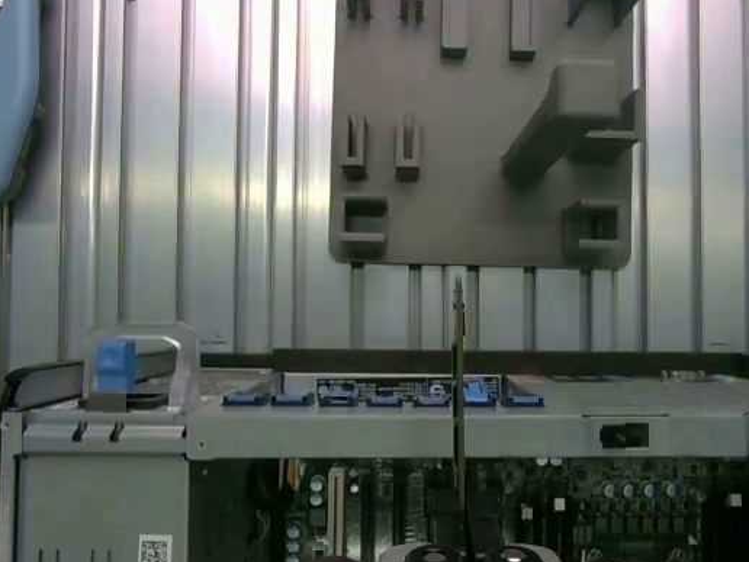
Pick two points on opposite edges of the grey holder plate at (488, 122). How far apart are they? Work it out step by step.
Physical span ≈ 20.2 cm
Edges: (334, 98), (641, 105)
Span in pixels = √((641 - 334)² + (105 - 98)²) = 307 px
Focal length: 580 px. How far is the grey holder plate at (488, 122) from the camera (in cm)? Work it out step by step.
Distance from the camera = focal length × physical span / span in pixels = 580 × 20.2 / 307 = 38.2 cm
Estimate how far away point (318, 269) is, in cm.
39.5
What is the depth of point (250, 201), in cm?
39.5
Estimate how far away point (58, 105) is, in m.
0.390
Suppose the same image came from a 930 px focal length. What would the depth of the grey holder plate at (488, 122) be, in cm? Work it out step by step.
Distance from the camera = focal length × physical span / span in pixels = 930 × 20.2 / 307 = 61.2 cm
